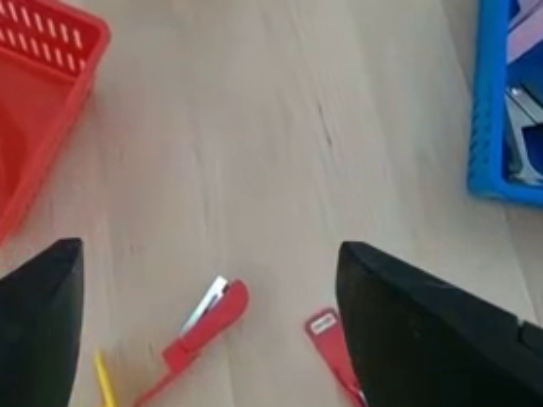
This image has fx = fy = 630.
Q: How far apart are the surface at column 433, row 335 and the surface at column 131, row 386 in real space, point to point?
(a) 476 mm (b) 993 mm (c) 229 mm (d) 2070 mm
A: c
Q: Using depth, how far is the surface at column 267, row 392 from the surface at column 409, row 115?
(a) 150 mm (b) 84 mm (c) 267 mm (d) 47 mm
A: a
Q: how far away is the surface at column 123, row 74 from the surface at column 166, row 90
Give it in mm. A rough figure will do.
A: 24 mm
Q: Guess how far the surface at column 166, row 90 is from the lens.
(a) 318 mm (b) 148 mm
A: a
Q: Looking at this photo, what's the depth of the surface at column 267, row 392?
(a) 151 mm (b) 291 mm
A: b
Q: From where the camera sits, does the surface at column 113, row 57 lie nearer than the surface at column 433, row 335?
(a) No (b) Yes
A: a
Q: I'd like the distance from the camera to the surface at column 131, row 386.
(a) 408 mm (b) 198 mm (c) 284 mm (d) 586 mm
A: c
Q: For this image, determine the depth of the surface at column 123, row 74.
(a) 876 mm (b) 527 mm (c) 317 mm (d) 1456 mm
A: c
